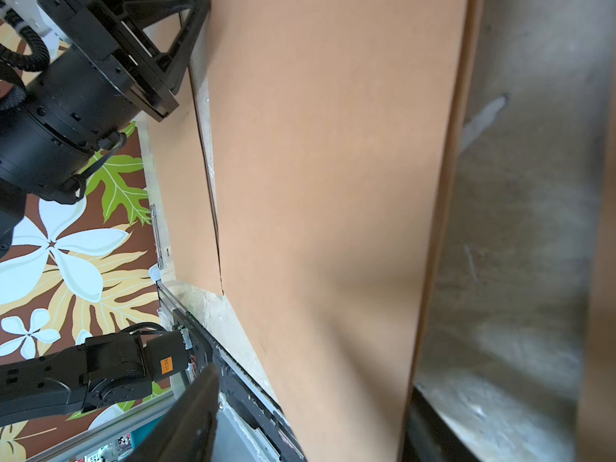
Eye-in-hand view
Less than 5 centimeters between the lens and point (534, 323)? no
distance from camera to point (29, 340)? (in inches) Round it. 21 inches
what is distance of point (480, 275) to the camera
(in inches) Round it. 4 inches
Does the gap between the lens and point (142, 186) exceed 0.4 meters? yes
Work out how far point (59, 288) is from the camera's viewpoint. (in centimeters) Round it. 55 centimeters
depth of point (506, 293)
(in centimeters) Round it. 9 centimeters
